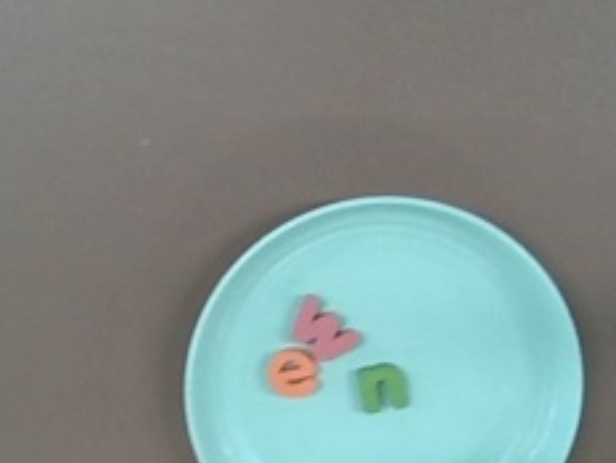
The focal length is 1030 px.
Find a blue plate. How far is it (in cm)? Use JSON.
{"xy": [466, 361], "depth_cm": 52.6}
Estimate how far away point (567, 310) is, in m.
0.498
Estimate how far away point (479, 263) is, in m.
0.508
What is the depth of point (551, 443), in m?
0.523
